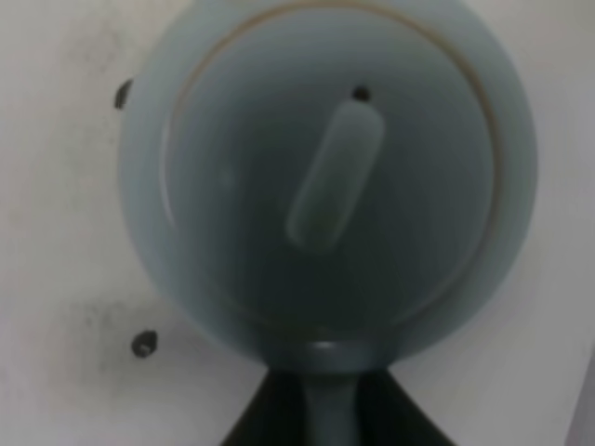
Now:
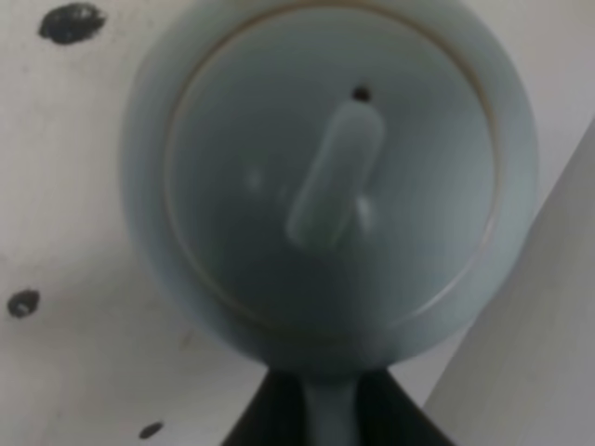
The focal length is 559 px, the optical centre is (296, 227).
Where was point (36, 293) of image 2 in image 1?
[154, 333]
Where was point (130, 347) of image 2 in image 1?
[245, 377]
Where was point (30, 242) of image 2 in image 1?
[140, 287]
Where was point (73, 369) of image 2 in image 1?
[198, 403]
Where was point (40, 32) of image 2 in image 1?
[115, 105]
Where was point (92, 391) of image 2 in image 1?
[219, 424]
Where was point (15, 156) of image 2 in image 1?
[115, 213]
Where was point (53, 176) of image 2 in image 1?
[148, 225]
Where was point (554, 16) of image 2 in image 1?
out of view
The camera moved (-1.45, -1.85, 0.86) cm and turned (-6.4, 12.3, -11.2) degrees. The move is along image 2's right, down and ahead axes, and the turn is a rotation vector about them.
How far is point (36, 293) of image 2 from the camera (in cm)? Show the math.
Match in image 1: (154, 333)
Lens distortion: small
Corrected for the turn = (154, 333) rotated by (6.4, -12.3, 11.2) degrees = (6, 232)
Disparity in y = 232 − 293 = -61 px
Pixels from centre = 232 − 227 = 5 px
Depth = (focal length × move down − pixels from centre × move ahead) ÷ disparity = (559 × (-1.85) − 5 × 0.86) ÷ (-61) = (-1034.15 − 4.3) ÷ (-61) = -1038.45 ÷ (-61) = 17.0 cm
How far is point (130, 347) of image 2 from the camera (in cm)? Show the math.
Match in image 1: (245, 377)
Lens distortion: small
Corrected for the turn = (245, 377) rotated by (6.4, -12.3, 11.2) degrees = (99, 293)
Disparity in y = 293 − 347 = -54 px
Pixels from centre = 293 − 227 = 66 px
Depth = (focal length × move down − pixels from centre × move ahead) ÷ disparity = (559 × (-1.85) − 66 × 0.86) ÷ (-54) = (-1034.15 − 56.76) ÷ (-54) = -1090.91 ÷ (-54) = 20.2 cm
